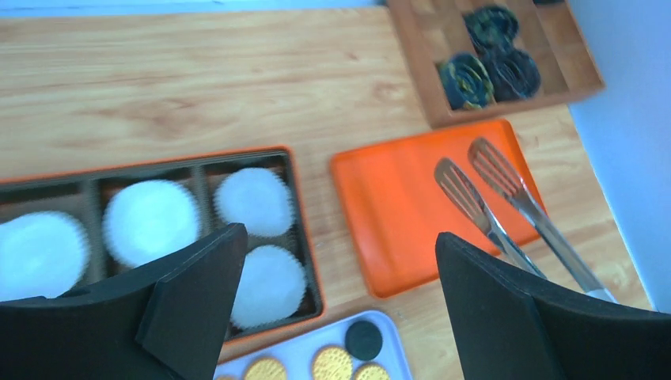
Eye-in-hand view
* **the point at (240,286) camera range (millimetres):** 379
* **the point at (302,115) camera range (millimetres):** 474
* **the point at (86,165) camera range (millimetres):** 384
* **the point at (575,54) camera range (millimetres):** 612
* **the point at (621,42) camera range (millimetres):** 577
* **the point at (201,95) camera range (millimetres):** 441
